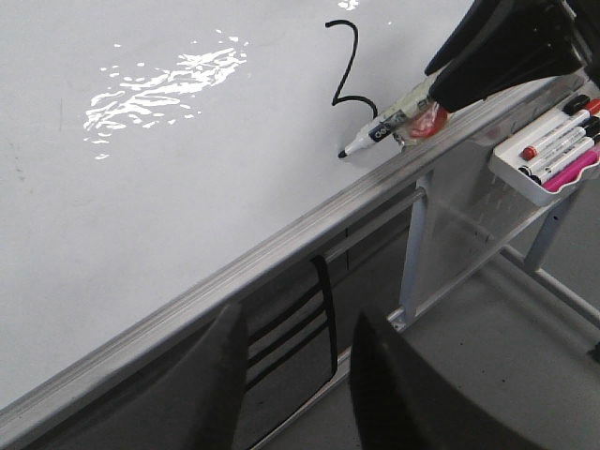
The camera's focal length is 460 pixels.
Tell me how far it is between pixel <586, 232> and pixel <287, 64>. Report lengths in cm. Just the number. 123.9
Tell me how far it is between pixel <287, 92> and pixel <419, 274>. Report lengths in cm. Just the number. 38.0
Tell me how far it is between pixel <227, 122> and pixel <448, 102>. Report lengths in cm. Just the number. 13.2
